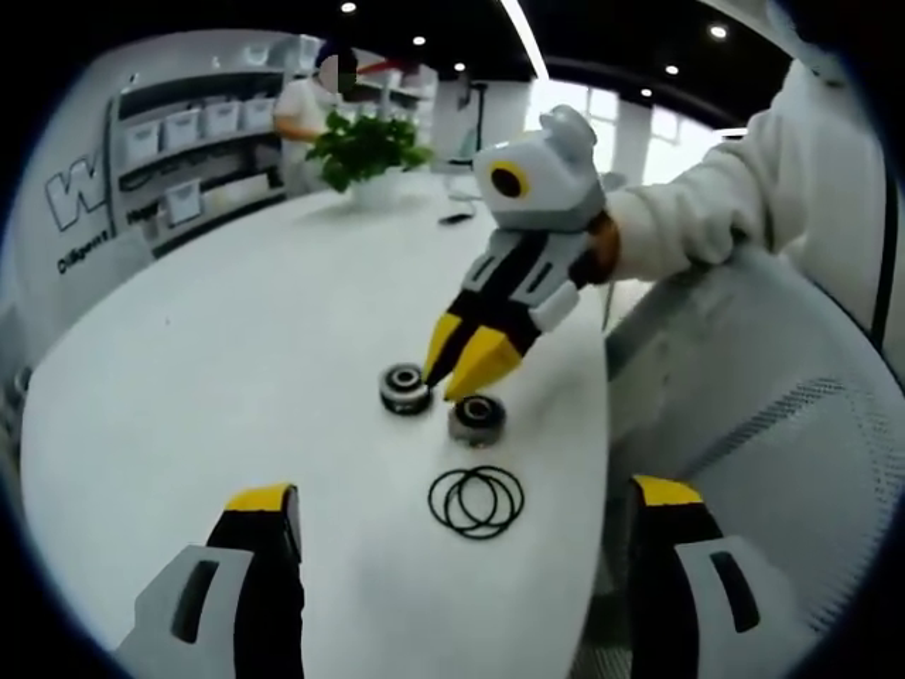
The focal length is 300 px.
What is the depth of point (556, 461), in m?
0.20
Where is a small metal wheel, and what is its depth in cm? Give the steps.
Pixel: (403, 392)
Opposite edges: (405, 364), (405, 415)
Size in pixels = 415 - 364 = 51 px
True size: about 4.1 cm
Distance from the camera = focal length * true size / size in pixels = 300 * 4.1 / 51 = 24.1 cm
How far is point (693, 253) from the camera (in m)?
0.22
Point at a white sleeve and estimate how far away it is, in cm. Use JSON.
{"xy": [680, 222], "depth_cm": 20.3}
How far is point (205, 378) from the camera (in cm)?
23.0
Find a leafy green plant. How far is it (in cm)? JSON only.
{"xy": [357, 149], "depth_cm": 62.3}
